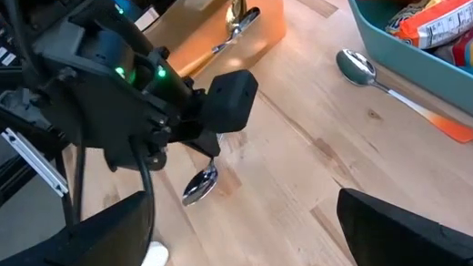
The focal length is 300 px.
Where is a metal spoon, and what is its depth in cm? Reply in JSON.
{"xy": [357, 69], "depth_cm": 35.2}
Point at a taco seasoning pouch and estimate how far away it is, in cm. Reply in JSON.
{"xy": [438, 17], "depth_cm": 25.9}
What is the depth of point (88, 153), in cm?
56.5
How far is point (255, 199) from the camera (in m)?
0.366
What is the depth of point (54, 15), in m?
0.205
